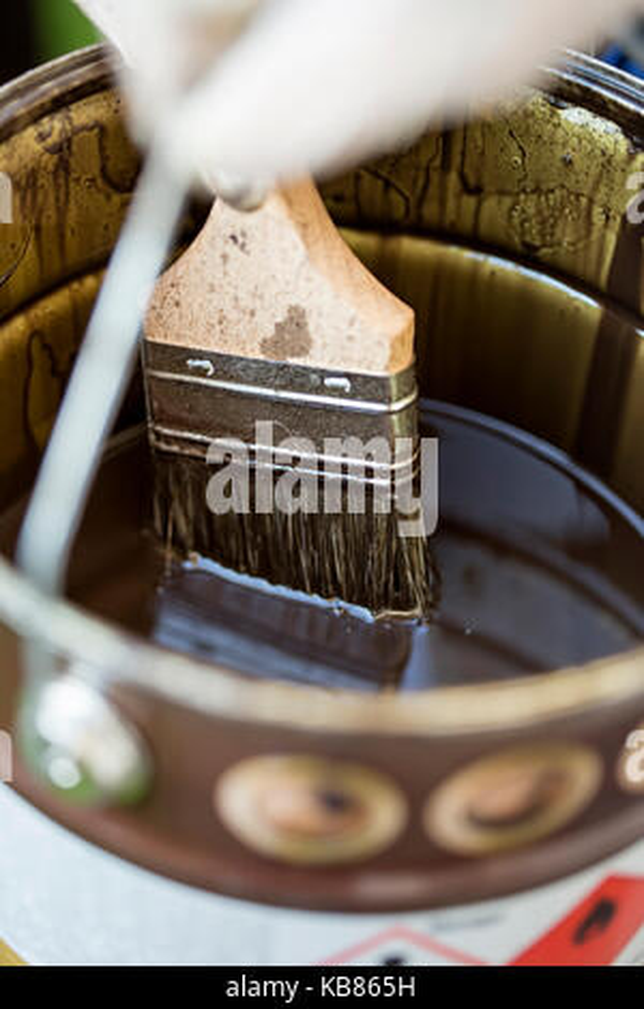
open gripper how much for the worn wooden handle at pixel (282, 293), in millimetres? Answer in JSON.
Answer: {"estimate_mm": 63}
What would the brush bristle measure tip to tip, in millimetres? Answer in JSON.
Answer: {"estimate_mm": 83}
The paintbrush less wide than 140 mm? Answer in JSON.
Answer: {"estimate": true}
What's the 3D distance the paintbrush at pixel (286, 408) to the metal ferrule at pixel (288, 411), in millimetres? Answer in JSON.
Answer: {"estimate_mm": 1}
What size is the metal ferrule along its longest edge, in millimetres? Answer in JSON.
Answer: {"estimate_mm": 73}
